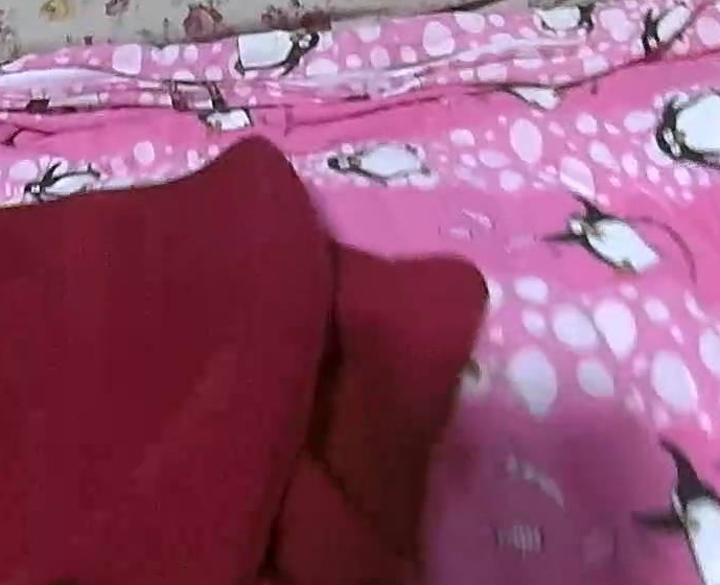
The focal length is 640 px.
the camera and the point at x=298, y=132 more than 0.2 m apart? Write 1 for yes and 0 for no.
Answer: 1
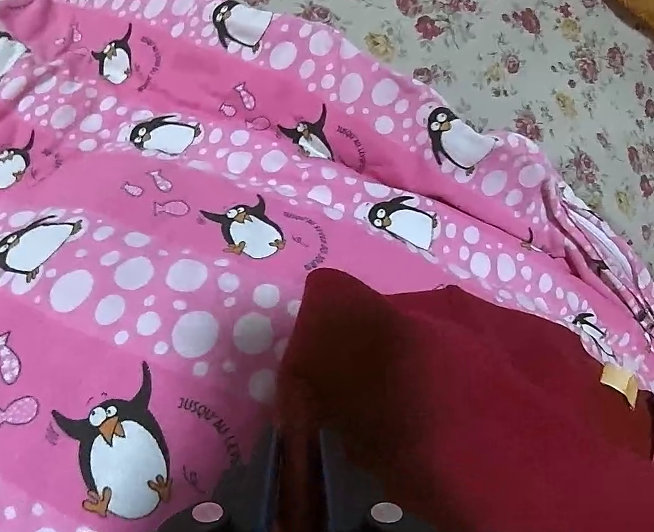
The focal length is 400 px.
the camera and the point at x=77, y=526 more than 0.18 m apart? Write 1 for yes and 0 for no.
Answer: 0
